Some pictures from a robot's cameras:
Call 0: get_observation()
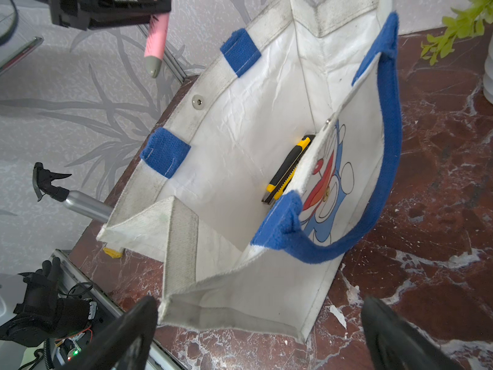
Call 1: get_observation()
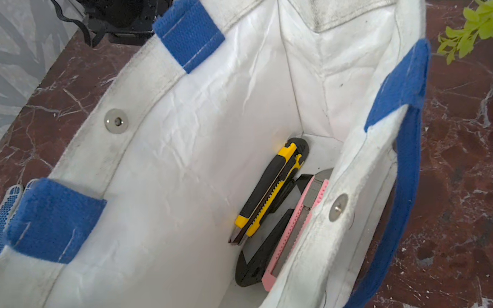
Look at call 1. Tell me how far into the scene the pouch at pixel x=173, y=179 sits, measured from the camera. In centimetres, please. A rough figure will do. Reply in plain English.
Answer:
The camera is 24 centimeters from the pouch at pixel x=173, y=179.
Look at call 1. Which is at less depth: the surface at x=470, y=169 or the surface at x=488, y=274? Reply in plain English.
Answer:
The surface at x=488, y=274 is in front.
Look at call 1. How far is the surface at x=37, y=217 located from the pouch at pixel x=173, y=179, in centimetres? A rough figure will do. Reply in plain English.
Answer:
~9 centimeters
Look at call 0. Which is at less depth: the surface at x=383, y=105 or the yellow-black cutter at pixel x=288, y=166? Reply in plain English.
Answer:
The surface at x=383, y=105, it seems.
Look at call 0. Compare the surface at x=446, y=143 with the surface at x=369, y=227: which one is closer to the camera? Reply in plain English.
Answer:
The surface at x=369, y=227 is nearer the lens.
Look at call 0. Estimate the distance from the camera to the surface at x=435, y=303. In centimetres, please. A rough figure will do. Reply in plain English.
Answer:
Its depth is about 23 centimeters.
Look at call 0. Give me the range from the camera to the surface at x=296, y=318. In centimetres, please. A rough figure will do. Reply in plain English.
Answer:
Approximately 26 centimeters.
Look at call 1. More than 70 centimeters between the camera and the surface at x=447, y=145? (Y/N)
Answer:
N.
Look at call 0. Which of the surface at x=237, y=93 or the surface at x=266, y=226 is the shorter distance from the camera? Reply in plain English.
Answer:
It's the surface at x=266, y=226.
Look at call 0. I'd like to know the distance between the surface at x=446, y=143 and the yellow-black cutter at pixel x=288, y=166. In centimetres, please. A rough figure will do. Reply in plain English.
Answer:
Straight line: 24 centimeters.
